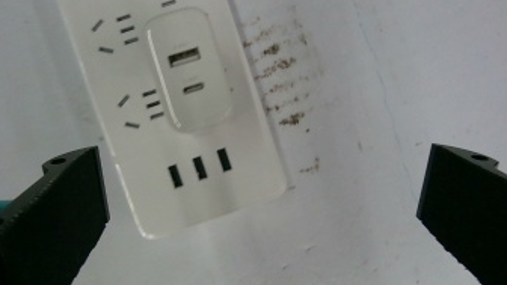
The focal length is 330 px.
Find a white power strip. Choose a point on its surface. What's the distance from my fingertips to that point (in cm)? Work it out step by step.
Where the fingertips would meet: at (254, 177), depth ≈ 11.2 cm
White power strip: at (153, 27), depth ≈ 17.4 cm
Ahead = object depth - fingertip depth = 17.4 - 11.2 = 6.2 cm
Right of the fingertips ≈ -4.9 cm
Down from the fingertips ≈ -7.6 cm
Total distance = sqrt(ahead^2 + right^2 + down^2) = sqrt(6.2^2 + (-4.9)^2 + (-7.6)^2) = 11.0 cm
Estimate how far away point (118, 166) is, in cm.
17.7
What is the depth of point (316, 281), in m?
0.21
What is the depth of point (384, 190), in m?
0.21
